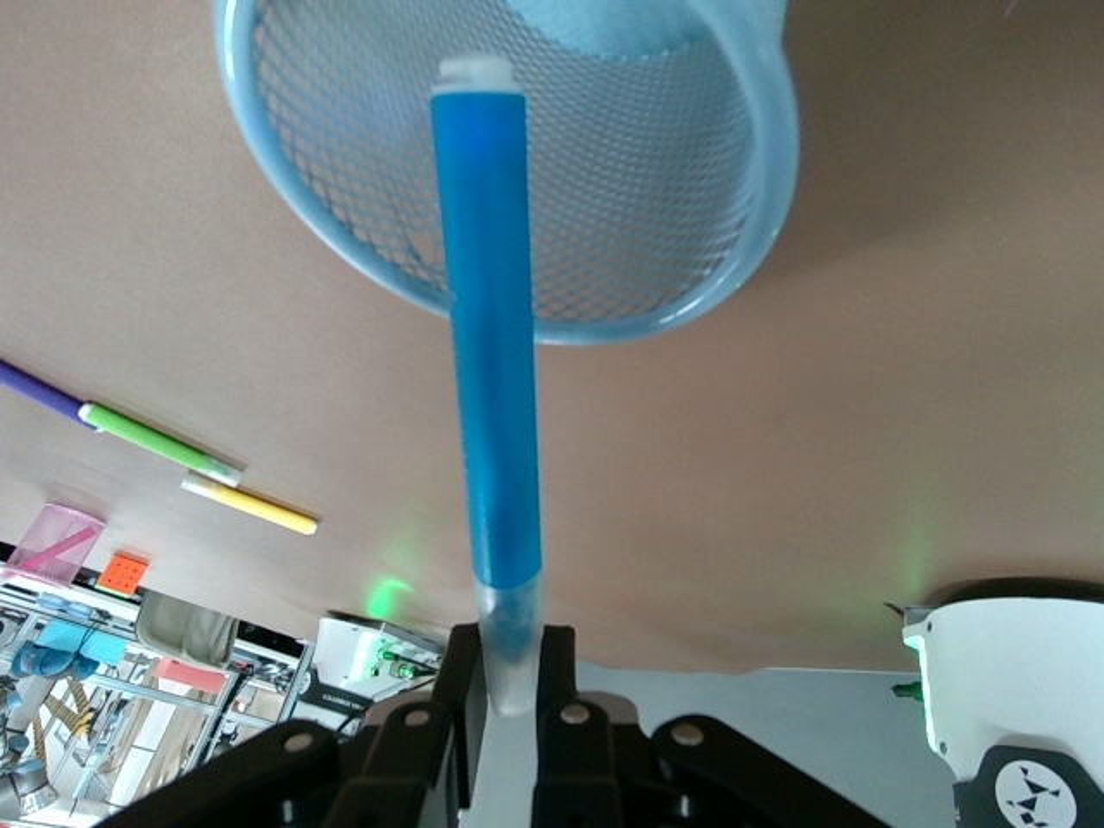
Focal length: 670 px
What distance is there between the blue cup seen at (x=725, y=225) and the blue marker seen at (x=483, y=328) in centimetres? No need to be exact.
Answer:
about 5 cm
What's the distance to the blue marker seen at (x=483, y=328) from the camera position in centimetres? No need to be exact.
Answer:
about 11 cm
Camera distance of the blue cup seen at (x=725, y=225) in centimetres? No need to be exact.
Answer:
about 12 cm
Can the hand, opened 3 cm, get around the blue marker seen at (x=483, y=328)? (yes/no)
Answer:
yes
